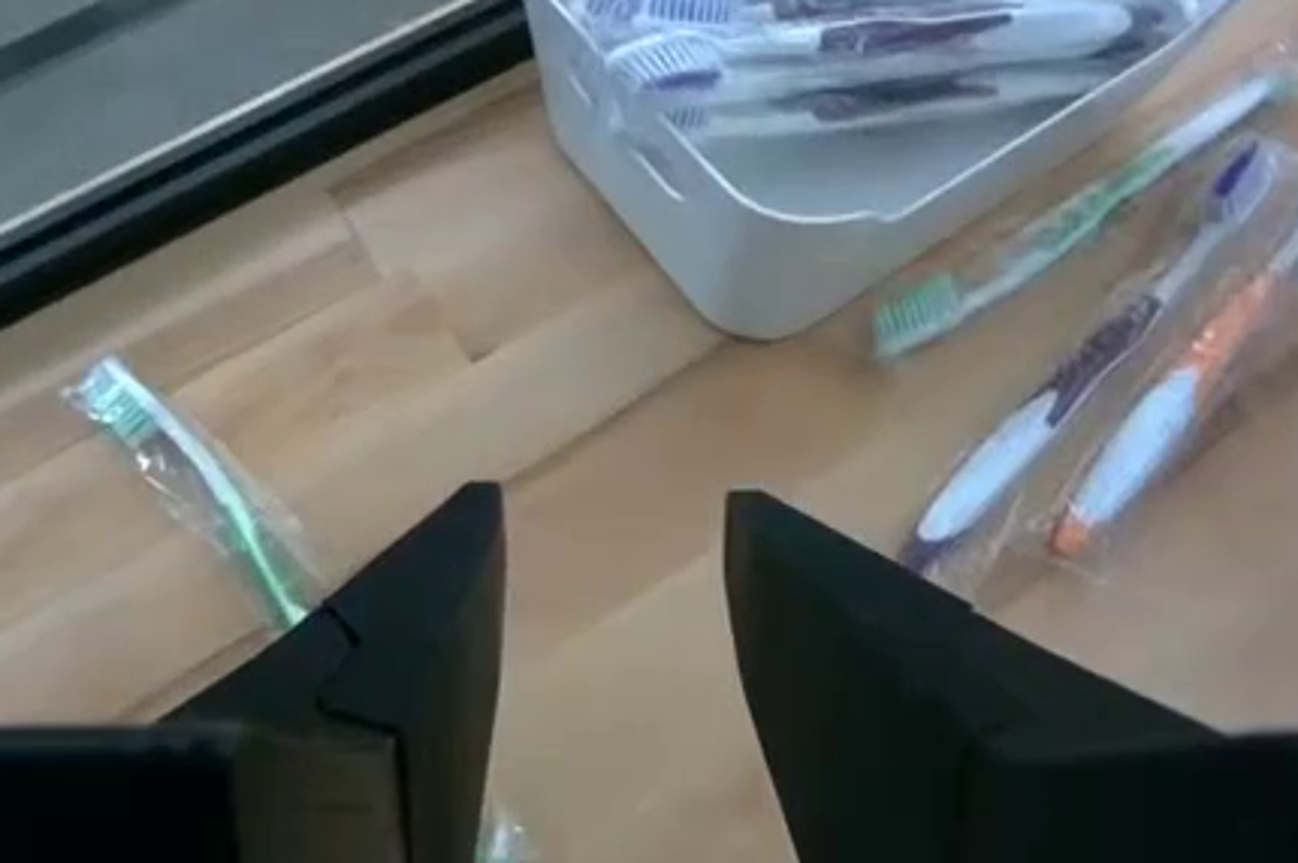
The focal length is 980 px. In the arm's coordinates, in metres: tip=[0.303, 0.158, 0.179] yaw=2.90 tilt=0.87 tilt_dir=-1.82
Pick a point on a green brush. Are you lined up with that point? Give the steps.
Green brush: at (203, 484)
Going straight down, the gripper lands at: (560, 752)
Offset right in the image ≈ -0.105 m
Offset up in the image ≈ 0.075 m
Image right, in the arm's axes = (cos(yaw), sin(yaw)) = (cos(2.90), sin(2.90)) = (-0.971, 0.239)
Image up, in the arm's axes = (-sin(yaw), cos(yaw)) = (-0.239, -0.971)
Move = offset right × image right + offset up × image up = -0.105 × (-0.971, 0.239) + 0.075 × (-0.239, -0.971) = (0.084, -0.098) m
Goal = tip + move = (0.303, 0.158) + (0.084, -0.098) = (0.387, 0.060) m
Length of the move = √(0.084² + (-0.098)²) = 0.129 m
Lined up (within 0.02 m)? 0.129 ≥ 0.02, so no
